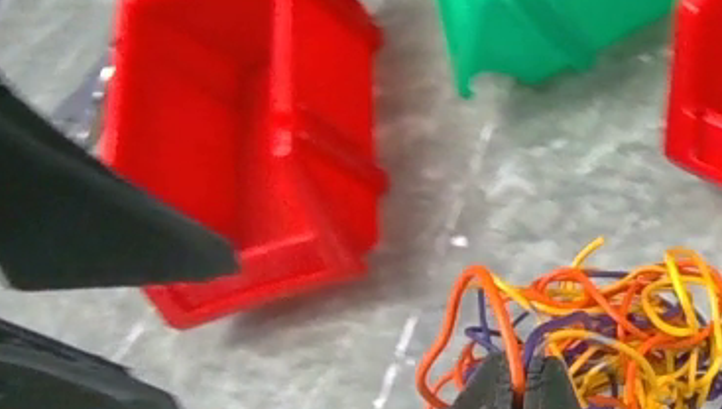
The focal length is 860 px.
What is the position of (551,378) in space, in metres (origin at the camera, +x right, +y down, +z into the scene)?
(0.028, 0.026, 0.122)

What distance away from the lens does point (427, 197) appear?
0.429m

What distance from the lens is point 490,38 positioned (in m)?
0.369

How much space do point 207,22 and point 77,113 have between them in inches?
6.65

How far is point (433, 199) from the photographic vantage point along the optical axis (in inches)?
16.80

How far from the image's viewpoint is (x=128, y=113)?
476 mm

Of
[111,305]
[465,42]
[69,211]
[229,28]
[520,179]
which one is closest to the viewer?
[69,211]

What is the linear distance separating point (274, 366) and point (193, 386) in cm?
5.6

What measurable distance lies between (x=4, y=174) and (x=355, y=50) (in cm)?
22.9

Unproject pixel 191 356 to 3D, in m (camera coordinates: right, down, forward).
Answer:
(-0.089, 0.084, 0.491)

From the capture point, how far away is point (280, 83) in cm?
40.1

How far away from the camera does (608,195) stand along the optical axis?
1.203 ft

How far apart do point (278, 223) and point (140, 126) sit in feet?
0.275

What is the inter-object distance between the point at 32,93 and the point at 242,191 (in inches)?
10.05

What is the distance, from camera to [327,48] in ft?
1.465

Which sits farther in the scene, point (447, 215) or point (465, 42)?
point (447, 215)

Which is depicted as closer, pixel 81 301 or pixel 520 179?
pixel 520 179

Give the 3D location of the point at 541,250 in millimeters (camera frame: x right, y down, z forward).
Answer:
(81, 21, 378)

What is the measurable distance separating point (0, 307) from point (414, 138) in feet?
1.055

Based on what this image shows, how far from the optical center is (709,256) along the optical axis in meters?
0.328

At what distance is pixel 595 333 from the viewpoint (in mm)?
200

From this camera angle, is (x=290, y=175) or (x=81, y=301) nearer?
(x=290, y=175)

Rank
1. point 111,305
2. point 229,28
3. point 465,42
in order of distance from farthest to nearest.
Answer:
1. point 111,305
2. point 229,28
3. point 465,42
